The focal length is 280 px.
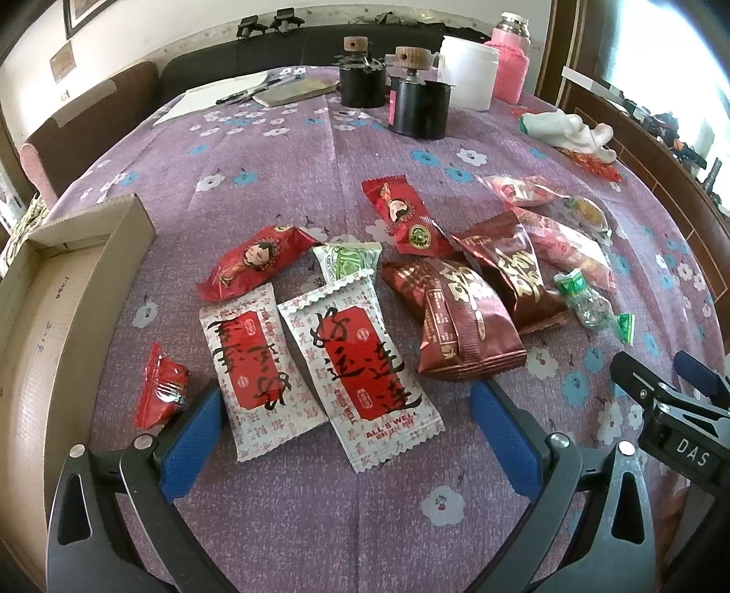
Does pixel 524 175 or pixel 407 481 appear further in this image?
pixel 524 175

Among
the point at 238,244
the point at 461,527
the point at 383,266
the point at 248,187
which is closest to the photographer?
the point at 461,527

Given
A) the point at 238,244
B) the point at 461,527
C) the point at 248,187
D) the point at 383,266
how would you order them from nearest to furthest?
the point at 461,527 → the point at 383,266 → the point at 238,244 → the point at 248,187

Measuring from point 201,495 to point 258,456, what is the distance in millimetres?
35

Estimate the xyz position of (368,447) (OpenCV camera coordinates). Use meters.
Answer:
(0.006, 0.056, 0.097)

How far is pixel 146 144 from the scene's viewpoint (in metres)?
0.275

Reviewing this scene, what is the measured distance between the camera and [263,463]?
9.4 centimetres

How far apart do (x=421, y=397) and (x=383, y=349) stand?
2.5cm

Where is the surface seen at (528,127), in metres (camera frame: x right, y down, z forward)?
(0.202, -0.196, 0.230)

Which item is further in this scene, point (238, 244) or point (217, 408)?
point (238, 244)

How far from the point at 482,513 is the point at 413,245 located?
0.434 feet

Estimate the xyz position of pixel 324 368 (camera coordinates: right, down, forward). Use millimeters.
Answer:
(-10, 24, 98)

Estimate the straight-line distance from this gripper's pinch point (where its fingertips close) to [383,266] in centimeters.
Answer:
5.3

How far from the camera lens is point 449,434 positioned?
0.329 feet

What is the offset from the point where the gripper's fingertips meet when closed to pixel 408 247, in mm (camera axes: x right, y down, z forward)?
(30, -61, 12)

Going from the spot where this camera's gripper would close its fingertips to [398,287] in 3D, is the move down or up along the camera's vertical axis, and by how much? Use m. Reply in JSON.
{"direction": "up", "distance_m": 0.040}

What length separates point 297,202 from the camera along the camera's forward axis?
0.576 feet

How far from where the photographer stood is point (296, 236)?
0.130m

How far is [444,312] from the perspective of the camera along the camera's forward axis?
0.326 feet

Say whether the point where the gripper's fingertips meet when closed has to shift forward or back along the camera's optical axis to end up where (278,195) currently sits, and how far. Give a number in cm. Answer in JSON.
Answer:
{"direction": "forward", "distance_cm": 5.1}

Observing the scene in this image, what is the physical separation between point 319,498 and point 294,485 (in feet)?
0.035

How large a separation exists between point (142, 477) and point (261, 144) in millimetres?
265

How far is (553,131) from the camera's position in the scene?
219 millimetres

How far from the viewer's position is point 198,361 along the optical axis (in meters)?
0.118

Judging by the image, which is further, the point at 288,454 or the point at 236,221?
the point at 236,221

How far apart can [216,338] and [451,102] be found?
0.399 meters

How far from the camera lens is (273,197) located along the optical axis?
180mm
